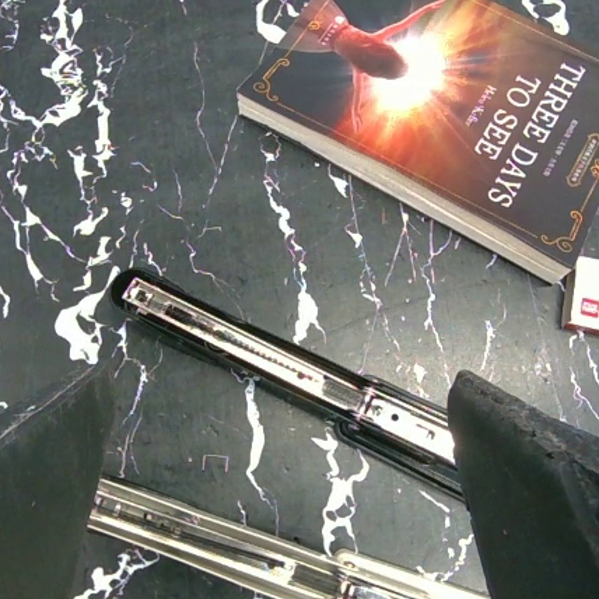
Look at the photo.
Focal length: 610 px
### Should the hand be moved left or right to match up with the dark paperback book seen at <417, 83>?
right

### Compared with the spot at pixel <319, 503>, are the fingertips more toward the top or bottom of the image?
Top

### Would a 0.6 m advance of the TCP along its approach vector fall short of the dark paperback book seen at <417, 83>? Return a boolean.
False

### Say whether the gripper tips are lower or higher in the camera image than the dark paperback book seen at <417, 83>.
Lower

